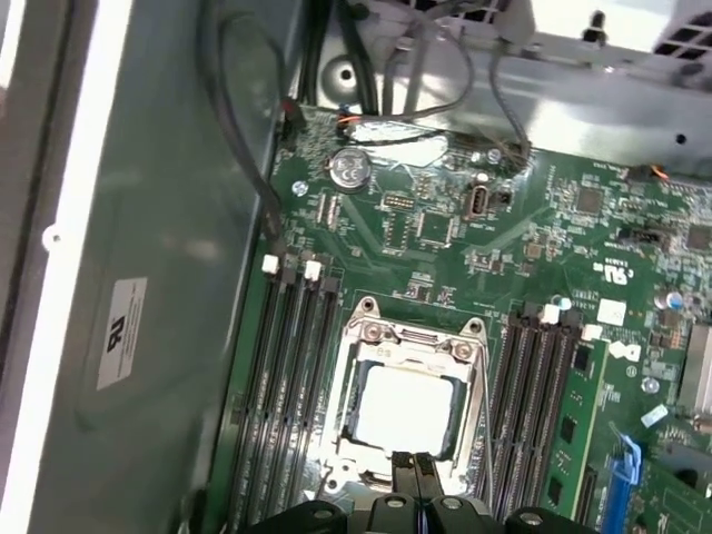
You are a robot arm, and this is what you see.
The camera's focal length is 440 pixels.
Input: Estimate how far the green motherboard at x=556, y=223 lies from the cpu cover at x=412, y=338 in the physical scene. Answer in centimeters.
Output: Approximately 9.7 cm.
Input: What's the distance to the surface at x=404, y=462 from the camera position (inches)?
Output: I'd estimate 5.9 in.
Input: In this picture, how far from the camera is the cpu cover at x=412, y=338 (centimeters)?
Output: 22.3 cm.
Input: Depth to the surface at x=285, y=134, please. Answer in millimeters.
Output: Roughly 221 mm from the viewpoint.
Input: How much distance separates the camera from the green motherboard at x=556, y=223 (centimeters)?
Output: The green motherboard at x=556, y=223 sits about 22.9 cm away.
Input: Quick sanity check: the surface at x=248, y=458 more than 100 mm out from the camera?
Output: Yes.
